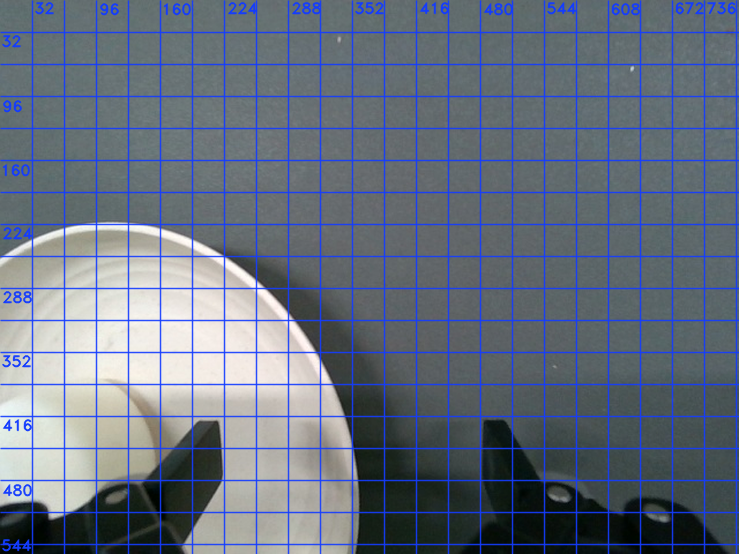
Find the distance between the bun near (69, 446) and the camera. 159 millimeters.
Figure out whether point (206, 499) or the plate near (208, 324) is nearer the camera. Point (206, 499).
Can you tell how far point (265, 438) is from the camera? 176 millimeters.
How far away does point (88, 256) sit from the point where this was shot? 184 millimeters.
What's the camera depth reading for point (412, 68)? 174 millimeters.
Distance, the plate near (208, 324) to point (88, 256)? 58 millimeters.
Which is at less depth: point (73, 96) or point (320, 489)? Point (320, 489).
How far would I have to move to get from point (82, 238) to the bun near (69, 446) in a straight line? 79 millimeters.
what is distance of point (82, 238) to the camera 178 millimeters.
